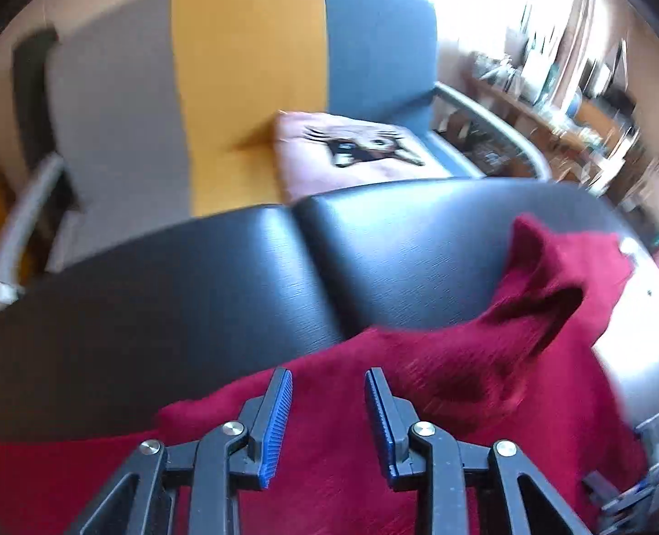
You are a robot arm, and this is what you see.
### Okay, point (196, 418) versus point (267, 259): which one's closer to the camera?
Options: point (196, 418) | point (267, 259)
point (196, 418)

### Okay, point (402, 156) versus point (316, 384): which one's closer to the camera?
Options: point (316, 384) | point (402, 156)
point (316, 384)

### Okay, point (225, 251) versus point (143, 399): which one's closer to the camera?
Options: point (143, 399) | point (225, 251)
point (143, 399)

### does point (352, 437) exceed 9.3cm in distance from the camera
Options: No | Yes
Yes

